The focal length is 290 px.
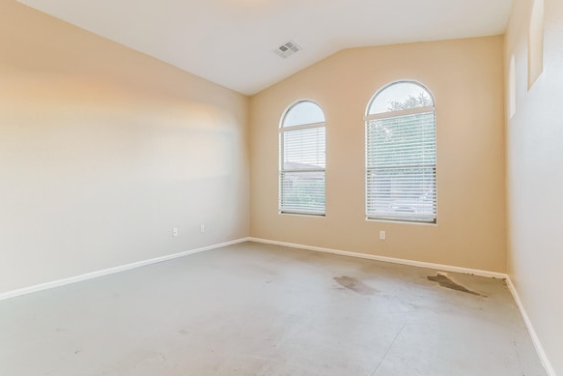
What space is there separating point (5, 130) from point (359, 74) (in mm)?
4529

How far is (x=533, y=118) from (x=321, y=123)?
3152 millimetres

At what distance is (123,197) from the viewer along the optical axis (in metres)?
3.83

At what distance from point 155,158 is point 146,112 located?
0.66 meters

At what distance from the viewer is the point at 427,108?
4036mm

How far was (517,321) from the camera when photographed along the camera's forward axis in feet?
7.80

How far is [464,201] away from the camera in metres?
3.77

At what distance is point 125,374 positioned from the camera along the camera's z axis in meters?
1.65

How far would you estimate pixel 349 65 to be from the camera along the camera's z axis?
4.65 m

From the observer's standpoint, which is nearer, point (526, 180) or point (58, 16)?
point (526, 180)

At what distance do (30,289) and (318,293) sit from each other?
120 inches

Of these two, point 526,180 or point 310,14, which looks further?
point 310,14

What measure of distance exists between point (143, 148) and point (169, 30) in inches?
62.9

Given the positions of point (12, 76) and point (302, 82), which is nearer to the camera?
point (12, 76)

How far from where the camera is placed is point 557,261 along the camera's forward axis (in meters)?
1.63

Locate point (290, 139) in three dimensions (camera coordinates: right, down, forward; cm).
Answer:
(16, -92, 547)

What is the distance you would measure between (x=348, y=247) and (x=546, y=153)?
3.08m

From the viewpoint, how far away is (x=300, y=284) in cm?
328

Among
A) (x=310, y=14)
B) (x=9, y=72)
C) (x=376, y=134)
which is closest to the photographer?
(x=9, y=72)

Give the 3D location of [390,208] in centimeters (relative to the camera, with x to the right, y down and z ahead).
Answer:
(164, 31, 434)

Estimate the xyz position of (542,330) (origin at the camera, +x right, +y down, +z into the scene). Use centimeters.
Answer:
(172, 94, 190)

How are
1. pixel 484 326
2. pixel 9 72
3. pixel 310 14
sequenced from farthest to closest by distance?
pixel 310 14
pixel 9 72
pixel 484 326

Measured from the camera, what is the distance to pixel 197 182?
4832 millimetres
